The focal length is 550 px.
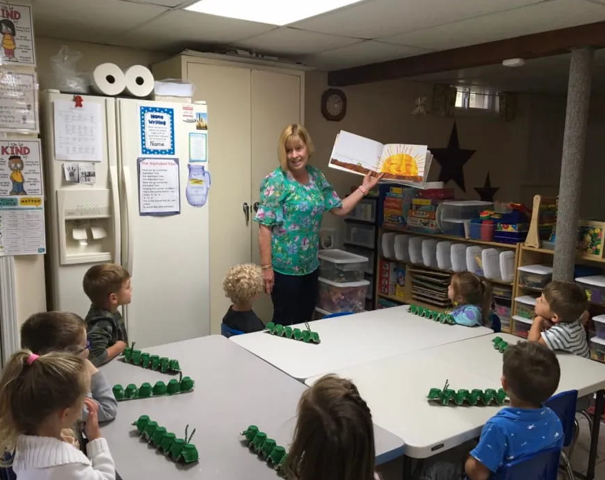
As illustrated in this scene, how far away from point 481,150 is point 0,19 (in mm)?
4623

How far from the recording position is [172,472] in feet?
4.55

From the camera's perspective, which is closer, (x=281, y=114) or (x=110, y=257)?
(x=110, y=257)

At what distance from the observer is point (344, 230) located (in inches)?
192

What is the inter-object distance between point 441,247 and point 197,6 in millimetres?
2297

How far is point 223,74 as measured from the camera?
3.68 meters

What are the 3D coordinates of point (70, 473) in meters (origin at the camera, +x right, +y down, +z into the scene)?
(-0.54, 0.54, 1.26)

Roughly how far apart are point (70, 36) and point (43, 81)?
0.57 m

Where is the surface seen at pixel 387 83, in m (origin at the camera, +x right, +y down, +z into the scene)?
(0.78, -1.45, 5.04)

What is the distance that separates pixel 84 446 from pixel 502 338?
5.94ft

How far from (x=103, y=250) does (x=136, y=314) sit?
0.43 m

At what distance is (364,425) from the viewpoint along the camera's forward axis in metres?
1.18

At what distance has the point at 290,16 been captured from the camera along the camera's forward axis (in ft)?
9.52

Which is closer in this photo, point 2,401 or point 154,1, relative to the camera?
point 2,401

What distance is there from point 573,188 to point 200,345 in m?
2.19

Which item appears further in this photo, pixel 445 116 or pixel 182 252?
pixel 445 116

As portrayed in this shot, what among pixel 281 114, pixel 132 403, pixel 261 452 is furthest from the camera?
pixel 281 114

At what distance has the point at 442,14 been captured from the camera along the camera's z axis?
2.76 meters

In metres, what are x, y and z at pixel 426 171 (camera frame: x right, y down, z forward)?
(0.72, -0.40, 3.19)

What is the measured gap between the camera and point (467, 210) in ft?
12.9

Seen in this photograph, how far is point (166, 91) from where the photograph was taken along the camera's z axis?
3.23 meters

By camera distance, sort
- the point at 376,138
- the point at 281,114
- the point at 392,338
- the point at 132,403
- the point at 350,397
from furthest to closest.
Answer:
the point at 376,138 → the point at 281,114 → the point at 392,338 → the point at 132,403 → the point at 350,397

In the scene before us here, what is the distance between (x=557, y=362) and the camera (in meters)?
1.69
